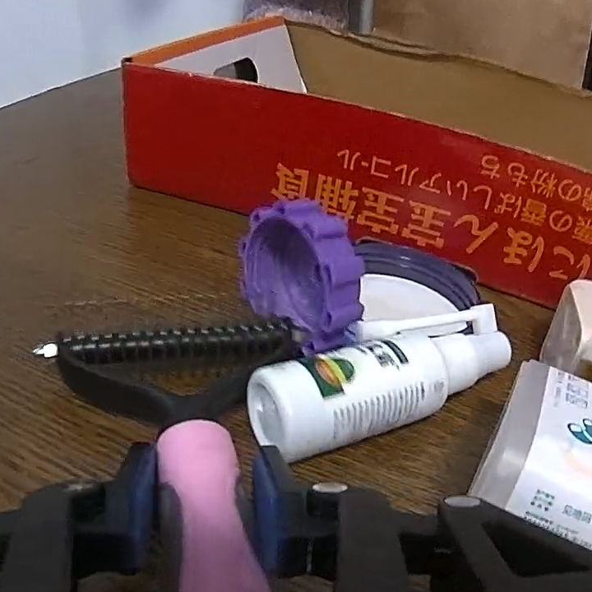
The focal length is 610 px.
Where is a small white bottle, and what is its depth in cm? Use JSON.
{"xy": [310, 405], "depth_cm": 16.2}
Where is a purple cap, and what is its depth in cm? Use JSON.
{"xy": [301, 268], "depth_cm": 19.7}
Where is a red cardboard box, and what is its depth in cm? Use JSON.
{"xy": [534, 182], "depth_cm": 22.3}
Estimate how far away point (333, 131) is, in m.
0.256
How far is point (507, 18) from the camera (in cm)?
42.1
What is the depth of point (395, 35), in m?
0.502
